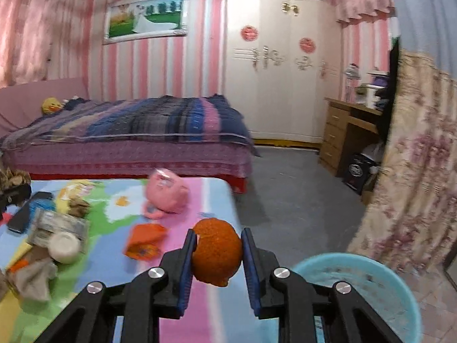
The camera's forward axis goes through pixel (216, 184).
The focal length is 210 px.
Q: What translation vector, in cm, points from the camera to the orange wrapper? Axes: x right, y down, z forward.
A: [-11.4, 9.7, 30.3]
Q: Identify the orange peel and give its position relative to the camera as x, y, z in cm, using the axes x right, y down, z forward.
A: [-0.1, 4.2, 10.7]
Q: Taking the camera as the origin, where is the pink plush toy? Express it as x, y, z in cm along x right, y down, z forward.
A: [-9.3, 2.8, 38.5]
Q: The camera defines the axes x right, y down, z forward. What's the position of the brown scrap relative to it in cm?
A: [-28.8, 5.5, 35.3]
